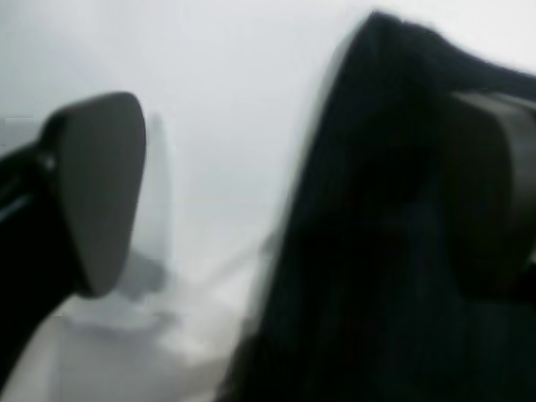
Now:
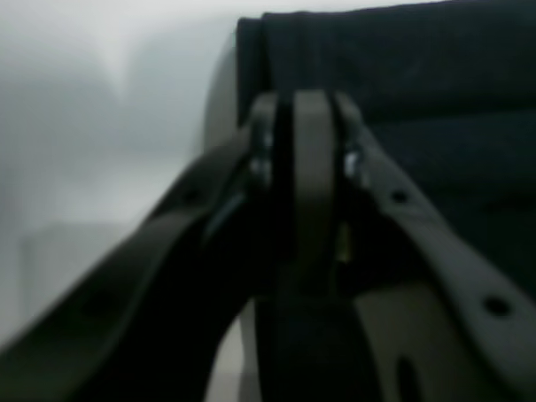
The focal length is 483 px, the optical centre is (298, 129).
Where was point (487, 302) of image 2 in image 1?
on the gripper
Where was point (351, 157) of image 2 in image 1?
on the gripper
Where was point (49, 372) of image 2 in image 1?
on the gripper
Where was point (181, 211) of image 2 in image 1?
on the gripper
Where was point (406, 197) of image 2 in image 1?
on the gripper
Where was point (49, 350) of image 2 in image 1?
on the gripper
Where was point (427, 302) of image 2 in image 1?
on the gripper
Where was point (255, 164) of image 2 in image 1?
on the gripper
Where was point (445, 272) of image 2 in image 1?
on the gripper
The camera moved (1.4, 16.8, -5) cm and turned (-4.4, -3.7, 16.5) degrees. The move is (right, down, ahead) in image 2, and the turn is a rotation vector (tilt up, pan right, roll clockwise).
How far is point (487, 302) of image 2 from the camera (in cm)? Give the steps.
Same point in image 1: it moves with the camera, so can't triangulate
Depth ≈ 6.3 cm
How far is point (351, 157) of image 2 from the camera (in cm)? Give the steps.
Same point in image 1: it moves with the camera, so can't triangulate
Depth ≈ 9.6 cm
